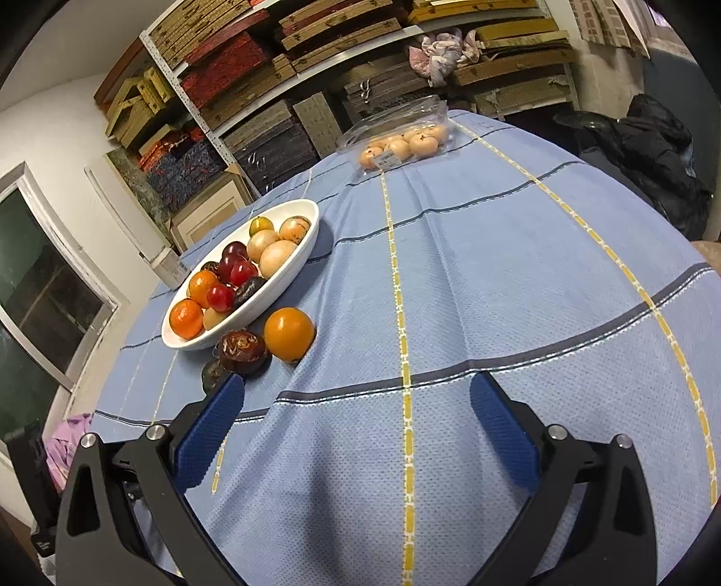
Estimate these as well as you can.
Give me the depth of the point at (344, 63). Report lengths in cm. 97.1
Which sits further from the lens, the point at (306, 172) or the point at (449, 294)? point at (306, 172)
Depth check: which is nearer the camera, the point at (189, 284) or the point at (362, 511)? point at (362, 511)
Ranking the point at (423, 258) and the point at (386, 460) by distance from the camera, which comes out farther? point at (423, 258)
